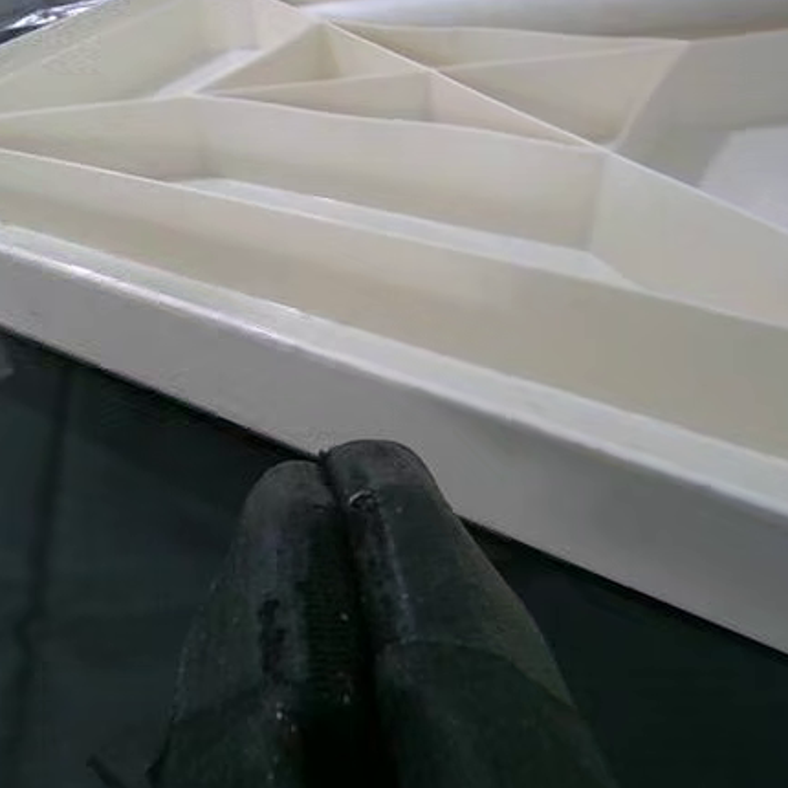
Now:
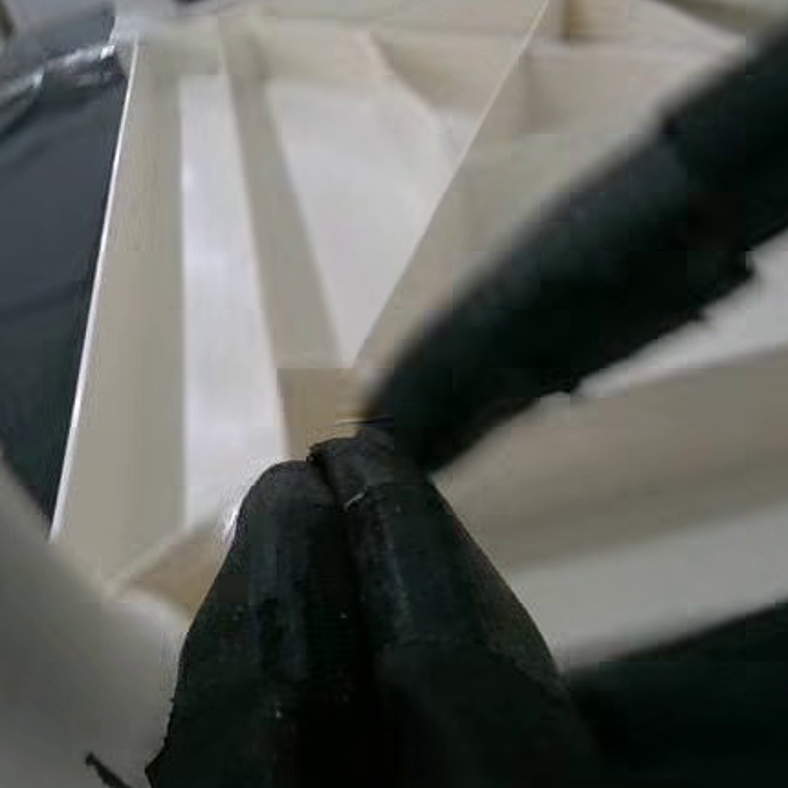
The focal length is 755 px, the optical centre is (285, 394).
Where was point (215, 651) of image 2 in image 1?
on the gripper
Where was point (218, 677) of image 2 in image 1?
on the gripper
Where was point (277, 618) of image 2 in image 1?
on the gripper
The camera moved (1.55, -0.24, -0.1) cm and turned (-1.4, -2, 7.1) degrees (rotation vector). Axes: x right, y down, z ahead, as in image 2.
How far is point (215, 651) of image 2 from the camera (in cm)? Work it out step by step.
Same point in image 1: it moves with the camera, so can't triangulate
Estimated depth ~ 6.4 cm
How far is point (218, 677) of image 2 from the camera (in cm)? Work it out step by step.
Same point in image 1: it moves with the camera, so can't triangulate
Estimated depth ~ 6.2 cm
